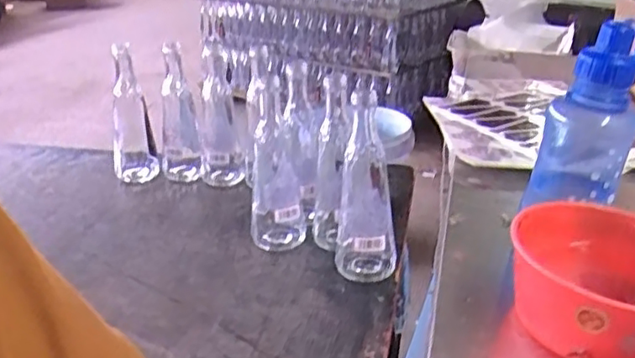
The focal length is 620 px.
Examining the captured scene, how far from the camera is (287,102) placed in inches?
30.04

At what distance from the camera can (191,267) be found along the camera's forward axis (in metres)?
0.736

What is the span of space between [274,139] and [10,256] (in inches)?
19.77

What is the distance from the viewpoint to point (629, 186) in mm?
923

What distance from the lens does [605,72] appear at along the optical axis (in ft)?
2.131

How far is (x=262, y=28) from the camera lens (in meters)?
2.563

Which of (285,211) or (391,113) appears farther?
(391,113)

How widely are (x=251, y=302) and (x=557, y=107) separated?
1.280ft

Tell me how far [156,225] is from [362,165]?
0.341m

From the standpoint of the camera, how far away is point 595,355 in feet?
1.655

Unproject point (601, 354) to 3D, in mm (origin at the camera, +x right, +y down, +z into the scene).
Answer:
(229, 141, 499)

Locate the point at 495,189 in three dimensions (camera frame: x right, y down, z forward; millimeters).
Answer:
(238, 14, 825)

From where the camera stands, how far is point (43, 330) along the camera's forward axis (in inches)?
10.03

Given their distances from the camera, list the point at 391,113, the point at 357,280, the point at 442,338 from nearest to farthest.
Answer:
the point at 442,338
the point at 357,280
the point at 391,113

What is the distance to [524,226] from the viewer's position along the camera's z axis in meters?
0.589

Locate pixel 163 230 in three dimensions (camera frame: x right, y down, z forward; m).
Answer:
(-0.210, 0.071, 0.845)

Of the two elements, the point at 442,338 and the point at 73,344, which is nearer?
the point at 73,344

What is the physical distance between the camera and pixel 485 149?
918 millimetres

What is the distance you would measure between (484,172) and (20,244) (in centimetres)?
69.6

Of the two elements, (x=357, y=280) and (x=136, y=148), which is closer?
(x=357, y=280)

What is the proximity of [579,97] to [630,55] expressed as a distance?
0.225 ft

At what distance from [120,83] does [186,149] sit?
143 millimetres

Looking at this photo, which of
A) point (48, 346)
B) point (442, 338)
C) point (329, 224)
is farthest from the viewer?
point (329, 224)
